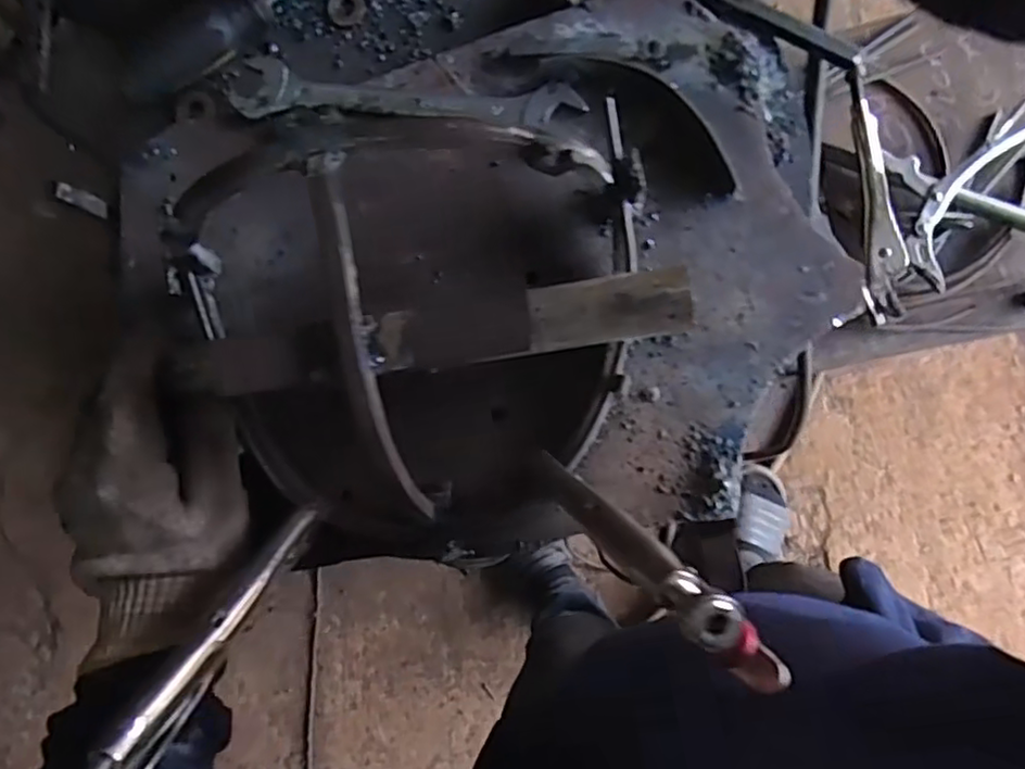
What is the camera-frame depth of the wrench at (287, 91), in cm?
41.1
